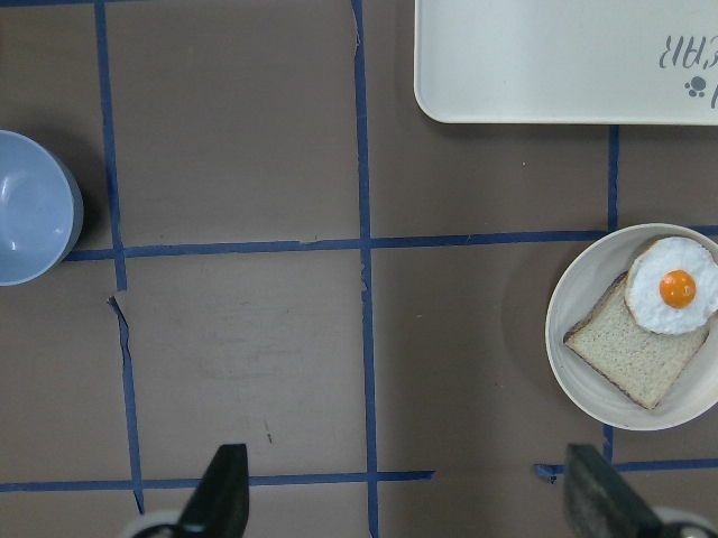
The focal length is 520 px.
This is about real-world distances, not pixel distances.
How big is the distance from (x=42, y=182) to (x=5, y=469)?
0.30m

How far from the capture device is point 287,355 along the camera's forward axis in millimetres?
519

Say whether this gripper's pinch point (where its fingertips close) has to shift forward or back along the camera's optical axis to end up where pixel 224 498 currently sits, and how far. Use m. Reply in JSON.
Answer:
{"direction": "back", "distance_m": 0.037}

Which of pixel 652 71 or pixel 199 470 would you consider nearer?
pixel 652 71

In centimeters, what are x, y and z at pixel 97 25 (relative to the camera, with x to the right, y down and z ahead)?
(-25.0, -22.8, 48.5)

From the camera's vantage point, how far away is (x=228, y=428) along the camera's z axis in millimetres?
527

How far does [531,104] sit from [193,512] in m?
0.47

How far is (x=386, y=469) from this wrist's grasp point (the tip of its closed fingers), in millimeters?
400

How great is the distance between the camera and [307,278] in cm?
51.1

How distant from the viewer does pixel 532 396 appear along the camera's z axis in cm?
52.4

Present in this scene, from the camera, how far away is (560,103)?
49.2cm

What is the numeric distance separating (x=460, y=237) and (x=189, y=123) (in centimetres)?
28.2

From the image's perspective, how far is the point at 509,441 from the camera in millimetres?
529

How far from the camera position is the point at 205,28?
1.592 feet

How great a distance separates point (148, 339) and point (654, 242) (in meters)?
0.50

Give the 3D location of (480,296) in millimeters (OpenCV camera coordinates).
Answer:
(115, 28, 513)

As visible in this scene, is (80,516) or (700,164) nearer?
(700,164)

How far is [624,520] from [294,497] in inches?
18.78

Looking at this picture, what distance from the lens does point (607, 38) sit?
48.6 cm

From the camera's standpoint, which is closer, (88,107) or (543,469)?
(88,107)

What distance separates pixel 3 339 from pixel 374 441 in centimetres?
38.5

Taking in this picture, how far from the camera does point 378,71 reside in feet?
1.61

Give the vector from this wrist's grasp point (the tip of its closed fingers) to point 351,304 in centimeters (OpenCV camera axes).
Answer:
(-2.4, -2.3, 35.3)

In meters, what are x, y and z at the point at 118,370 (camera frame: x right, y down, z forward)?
(-0.246, 0.103, 0.520)

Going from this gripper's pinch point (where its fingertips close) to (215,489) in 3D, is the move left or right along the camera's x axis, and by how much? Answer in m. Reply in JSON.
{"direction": "left", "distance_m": 0.046}
